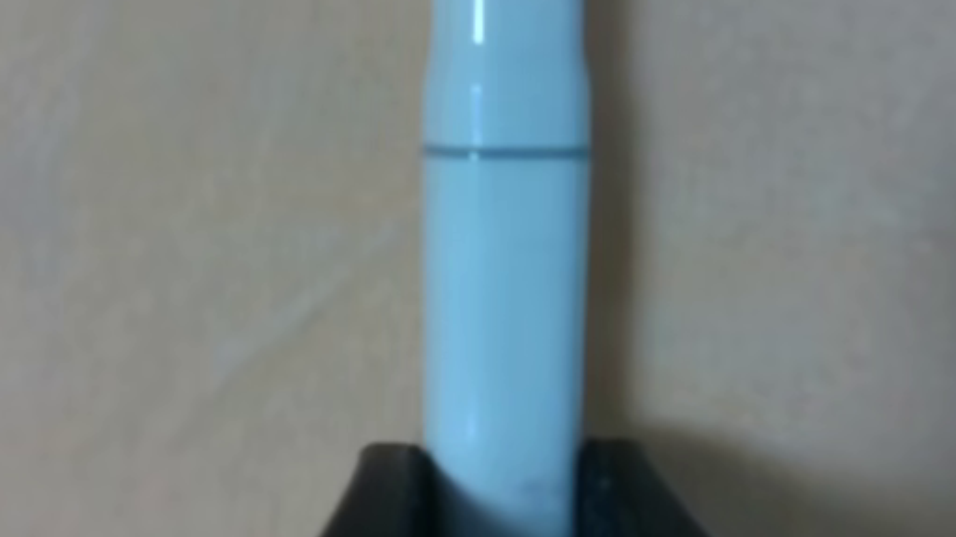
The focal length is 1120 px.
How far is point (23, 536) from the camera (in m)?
0.128
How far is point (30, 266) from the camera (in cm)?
12.3
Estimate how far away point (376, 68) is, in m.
0.119
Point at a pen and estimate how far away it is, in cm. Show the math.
Location: (509, 87)
Endpoints: (425, 241), (586, 241)
Size in the image = 586 - 425 = 161 px
True size ≈ 1.6 cm
Distance = focal length × true size / size in the image = 1120 × 1.6 / 161 = 11.1 cm
